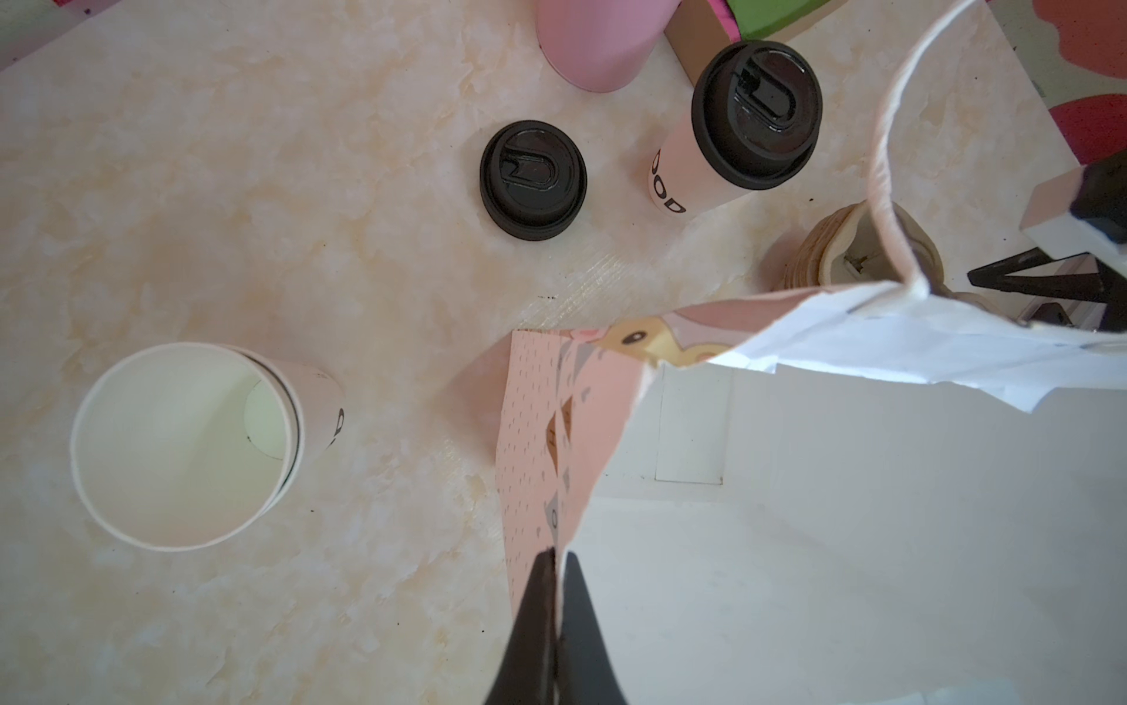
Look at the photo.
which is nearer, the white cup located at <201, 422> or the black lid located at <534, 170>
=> the white cup
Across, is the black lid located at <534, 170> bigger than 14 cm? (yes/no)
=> no
